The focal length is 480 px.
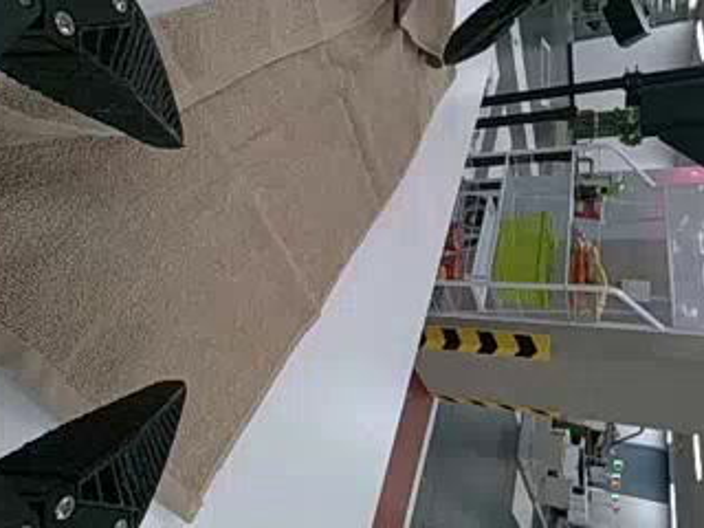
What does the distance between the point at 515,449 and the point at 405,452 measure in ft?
13.003

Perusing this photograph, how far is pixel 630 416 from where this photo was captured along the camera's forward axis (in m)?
2.475

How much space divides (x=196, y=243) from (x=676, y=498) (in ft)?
43.360

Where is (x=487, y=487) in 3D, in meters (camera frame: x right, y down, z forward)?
(1.353, 2.230, 4.700)

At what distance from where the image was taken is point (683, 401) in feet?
7.213

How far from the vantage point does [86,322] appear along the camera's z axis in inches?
10.48

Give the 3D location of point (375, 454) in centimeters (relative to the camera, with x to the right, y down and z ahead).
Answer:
(2.9, 23.5, 59.0)

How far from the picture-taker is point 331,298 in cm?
50.0

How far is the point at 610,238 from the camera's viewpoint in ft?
7.999

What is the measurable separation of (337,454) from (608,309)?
6.476ft

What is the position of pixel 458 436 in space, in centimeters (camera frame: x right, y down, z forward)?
(84.2, 135.9, 372.2)

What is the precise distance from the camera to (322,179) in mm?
464

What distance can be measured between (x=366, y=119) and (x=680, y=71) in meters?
2.116

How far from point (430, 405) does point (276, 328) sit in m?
2.929

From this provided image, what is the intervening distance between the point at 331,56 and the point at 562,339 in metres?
2.099

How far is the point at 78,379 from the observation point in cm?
26.3

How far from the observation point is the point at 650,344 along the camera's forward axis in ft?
6.680

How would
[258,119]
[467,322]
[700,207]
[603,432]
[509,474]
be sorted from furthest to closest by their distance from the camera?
[603,432], [509,474], [467,322], [700,207], [258,119]

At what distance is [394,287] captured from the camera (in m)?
0.643

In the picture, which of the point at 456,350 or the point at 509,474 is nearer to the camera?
the point at 456,350

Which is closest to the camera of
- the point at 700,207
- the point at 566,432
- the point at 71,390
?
the point at 71,390

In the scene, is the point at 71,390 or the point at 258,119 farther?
the point at 258,119

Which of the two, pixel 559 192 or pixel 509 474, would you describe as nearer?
pixel 559 192
